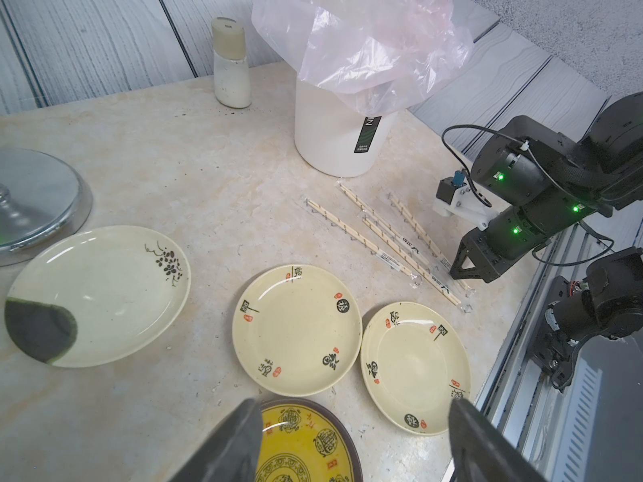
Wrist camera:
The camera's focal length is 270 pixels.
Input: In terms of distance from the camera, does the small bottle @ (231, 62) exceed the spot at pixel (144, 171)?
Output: Yep.
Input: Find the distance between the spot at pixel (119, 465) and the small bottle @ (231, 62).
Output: The actual distance between the spot at pixel (119, 465) and the small bottle @ (231, 62) is close to 509 mm.
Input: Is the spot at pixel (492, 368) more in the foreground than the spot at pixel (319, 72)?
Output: Nope.
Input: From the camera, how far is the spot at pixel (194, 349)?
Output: The z-distance from the camera to the spot at pixel (194, 349) is 299 mm.
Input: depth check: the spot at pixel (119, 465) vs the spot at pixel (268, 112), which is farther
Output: Of the spot at pixel (119, 465) and the spot at pixel (268, 112), the one with the larger depth is the spot at pixel (268, 112).
